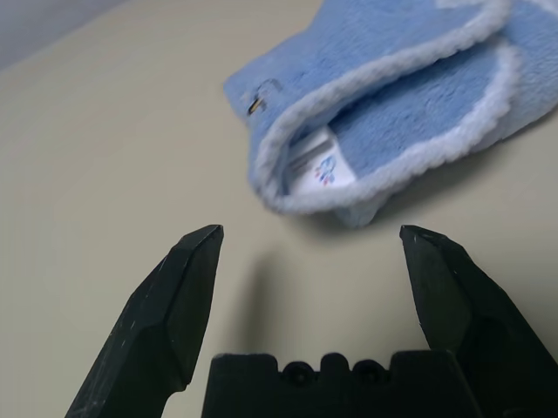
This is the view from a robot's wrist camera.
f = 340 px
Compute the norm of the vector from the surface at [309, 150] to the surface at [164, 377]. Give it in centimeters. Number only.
9
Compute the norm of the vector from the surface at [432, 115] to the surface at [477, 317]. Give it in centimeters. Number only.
8
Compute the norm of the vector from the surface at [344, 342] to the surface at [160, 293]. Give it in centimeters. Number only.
8
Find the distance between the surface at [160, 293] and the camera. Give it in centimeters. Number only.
8
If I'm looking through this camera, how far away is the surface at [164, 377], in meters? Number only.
0.08
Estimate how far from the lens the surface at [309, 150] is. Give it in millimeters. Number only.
138
